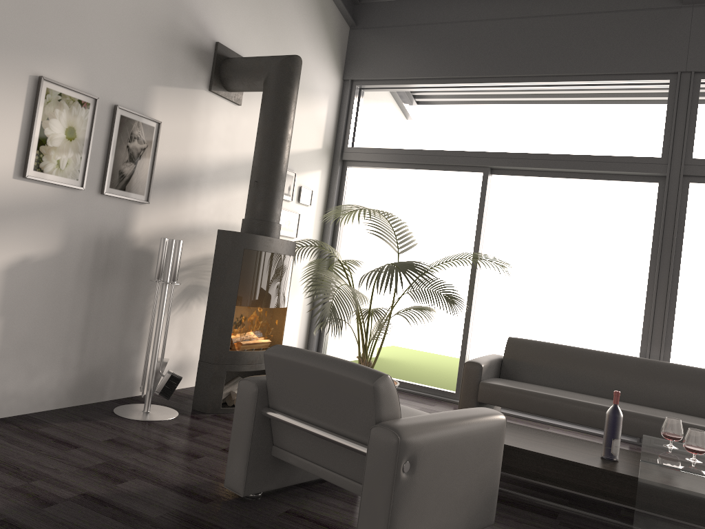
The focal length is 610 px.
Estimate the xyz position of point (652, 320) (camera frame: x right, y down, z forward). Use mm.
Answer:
(2433, 647, 4952)

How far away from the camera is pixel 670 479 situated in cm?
295

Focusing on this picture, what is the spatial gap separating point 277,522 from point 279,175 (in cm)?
254

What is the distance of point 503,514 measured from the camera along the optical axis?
2988 mm

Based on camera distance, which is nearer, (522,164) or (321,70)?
(522,164)

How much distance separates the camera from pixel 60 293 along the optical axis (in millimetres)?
3679

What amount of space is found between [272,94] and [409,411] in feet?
8.33

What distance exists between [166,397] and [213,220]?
1.52 metres

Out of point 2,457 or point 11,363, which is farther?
point 11,363

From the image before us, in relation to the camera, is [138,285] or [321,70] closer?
[138,285]

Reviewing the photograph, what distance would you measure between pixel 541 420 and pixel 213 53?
4057 mm

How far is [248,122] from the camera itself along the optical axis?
5.13 metres

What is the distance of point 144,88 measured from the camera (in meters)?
4.10

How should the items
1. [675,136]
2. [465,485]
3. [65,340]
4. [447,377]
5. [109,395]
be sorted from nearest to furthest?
1. [465,485]
2. [65,340]
3. [109,395]
4. [675,136]
5. [447,377]

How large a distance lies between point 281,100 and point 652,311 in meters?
3.40

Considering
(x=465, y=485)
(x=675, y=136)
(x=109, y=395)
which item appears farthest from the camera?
(x=675, y=136)

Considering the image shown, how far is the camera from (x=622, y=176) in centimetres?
531

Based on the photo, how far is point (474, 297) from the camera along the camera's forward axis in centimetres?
576

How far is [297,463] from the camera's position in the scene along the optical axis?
267cm

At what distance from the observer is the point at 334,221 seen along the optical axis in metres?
6.44

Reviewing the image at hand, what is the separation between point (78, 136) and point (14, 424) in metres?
1.68

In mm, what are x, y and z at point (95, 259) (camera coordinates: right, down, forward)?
(-1635, 117, 3879)

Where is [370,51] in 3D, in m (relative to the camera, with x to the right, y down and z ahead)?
(0.18, -1.98, 6.37)
